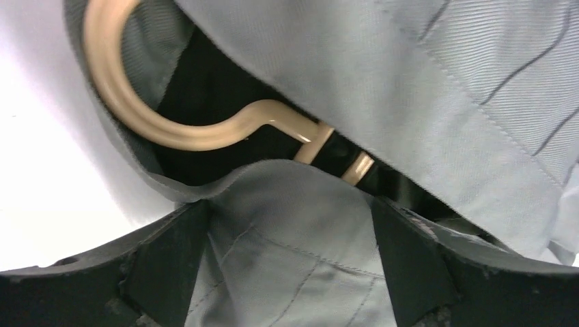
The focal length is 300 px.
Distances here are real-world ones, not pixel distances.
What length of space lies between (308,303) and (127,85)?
0.131 meters

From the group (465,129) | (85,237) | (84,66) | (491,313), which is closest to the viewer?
(491,313)

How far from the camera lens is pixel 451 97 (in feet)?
0.354

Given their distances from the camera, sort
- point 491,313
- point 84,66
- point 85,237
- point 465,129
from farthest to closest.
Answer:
1. point 85,237
2. point 465,129
3. point 84,66
4. point 491,313

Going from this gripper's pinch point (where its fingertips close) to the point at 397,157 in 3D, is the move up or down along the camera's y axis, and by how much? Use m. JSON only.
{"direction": "up", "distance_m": 0.021}

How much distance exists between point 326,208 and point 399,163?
3.9cm

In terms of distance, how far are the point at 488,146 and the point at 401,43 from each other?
0.201 ft

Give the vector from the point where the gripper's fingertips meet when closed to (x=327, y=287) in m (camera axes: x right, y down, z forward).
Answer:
(0.019, 0.045, 0.003)

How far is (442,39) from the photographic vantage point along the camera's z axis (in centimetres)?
9.7

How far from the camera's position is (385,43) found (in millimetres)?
97

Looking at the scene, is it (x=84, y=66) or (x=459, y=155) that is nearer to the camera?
(x=84, y=66)

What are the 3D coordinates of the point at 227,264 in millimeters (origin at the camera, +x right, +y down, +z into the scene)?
(-32, 48, 140)

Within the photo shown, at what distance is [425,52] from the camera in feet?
0.326

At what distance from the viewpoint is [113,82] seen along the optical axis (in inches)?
3.91

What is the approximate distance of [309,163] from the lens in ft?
0.426

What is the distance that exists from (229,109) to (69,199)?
82mm

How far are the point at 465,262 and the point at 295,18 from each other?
3.31 inches

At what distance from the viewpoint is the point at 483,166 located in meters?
0.127

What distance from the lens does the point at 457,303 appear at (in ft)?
0.238

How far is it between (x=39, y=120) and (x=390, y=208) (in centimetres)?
14.3

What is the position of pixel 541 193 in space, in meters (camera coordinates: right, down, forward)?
(0.120, 0.014, 0.142)

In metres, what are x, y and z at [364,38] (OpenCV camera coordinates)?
(0.023, -0.041, 0.096)

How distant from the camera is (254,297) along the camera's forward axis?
0.480 feet

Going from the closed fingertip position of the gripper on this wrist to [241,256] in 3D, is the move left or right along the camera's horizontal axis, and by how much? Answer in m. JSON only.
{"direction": "left", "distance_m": 0.023}

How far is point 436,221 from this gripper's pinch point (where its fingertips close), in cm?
7.9

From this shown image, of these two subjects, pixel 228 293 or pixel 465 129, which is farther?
pixel 228 293

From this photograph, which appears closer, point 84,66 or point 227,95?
point 84,66
